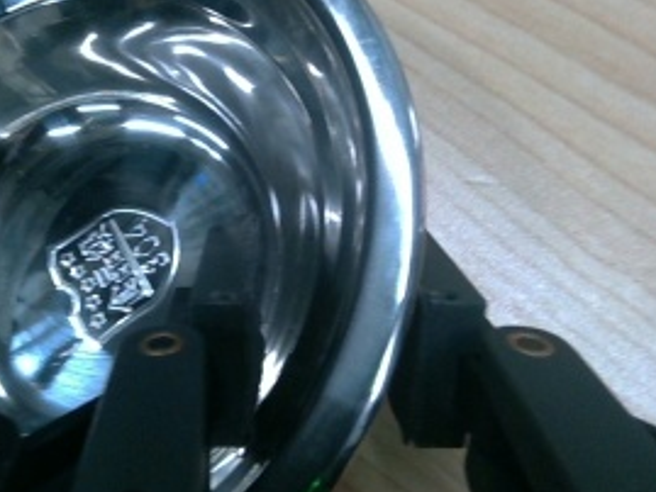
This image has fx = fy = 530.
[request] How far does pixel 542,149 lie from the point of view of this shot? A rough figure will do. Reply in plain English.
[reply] From where the picture was taken, pixel 542,149 is about 121 millimeters away.
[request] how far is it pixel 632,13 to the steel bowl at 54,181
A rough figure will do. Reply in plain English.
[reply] Between pixel 632,13 and the steel bowl at 54,181, the distance is 138 millimeters.
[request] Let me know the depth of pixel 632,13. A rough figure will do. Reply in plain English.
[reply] Pixel 632,13 has a depth from the camera of 128 millimeters.
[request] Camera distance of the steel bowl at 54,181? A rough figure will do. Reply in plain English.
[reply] The steel bowl at 54,181 lies at roughly 114 millimeters from the camera.
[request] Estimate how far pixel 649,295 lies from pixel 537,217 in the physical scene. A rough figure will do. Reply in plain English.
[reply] A string stretched from pixel 537,217 to pixel 649,295 would measure 25 millimeters.
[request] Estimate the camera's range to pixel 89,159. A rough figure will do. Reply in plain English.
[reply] As far as I can tell, pixel 89,159 is 114 millimeters from the camera.
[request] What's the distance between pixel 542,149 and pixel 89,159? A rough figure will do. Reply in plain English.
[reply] In the real scene, pixel 542,149 and pixel 89,159 are separated by 101 millimeters, point to point.
